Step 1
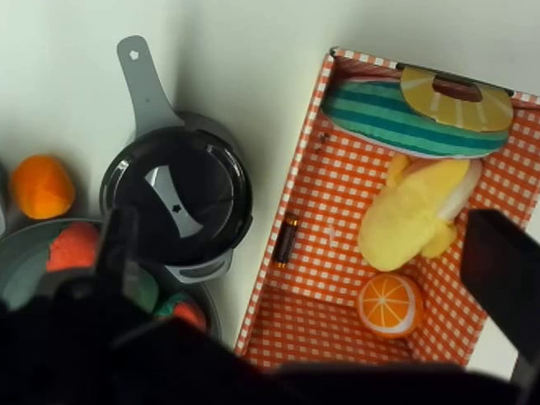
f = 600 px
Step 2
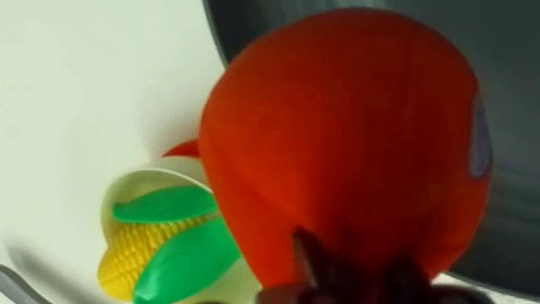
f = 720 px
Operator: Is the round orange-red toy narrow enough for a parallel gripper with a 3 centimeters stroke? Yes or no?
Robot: no
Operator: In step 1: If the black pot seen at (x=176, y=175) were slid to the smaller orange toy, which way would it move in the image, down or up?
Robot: down
